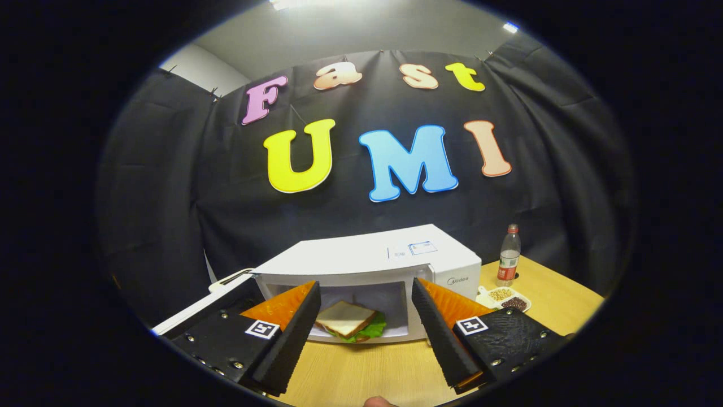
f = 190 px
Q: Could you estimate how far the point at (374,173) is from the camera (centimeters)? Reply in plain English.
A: The depth at the point at (374,173) is 63.9 cm.
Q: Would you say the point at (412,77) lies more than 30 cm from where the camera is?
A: yes
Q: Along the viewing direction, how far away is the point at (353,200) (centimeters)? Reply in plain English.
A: The image puts the point at (353,200) at a depth of 64.1 cm.
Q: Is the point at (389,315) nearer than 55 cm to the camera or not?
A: yes
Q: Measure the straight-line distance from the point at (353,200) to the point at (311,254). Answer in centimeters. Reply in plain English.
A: The vector from the point at (353,200) to the point at (311,254) has a length of 30.6 cm.
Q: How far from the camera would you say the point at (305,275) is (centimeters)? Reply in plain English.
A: Along the camera's viewing axis, the point at (305,275) is 26.7 cm out.
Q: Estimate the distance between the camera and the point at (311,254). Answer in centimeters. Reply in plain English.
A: Measured from the camera, the point at (311,254) is 38.8 cm away.
